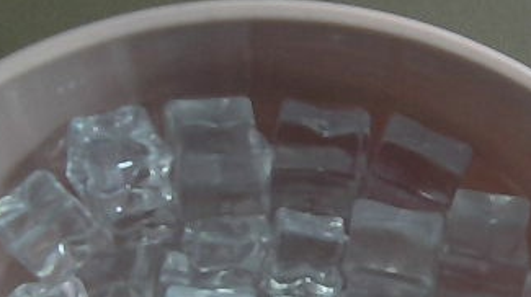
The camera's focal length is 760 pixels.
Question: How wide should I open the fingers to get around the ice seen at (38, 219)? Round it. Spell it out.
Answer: Two centimetres

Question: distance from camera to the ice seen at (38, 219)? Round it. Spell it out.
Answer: Eighteen centimetres

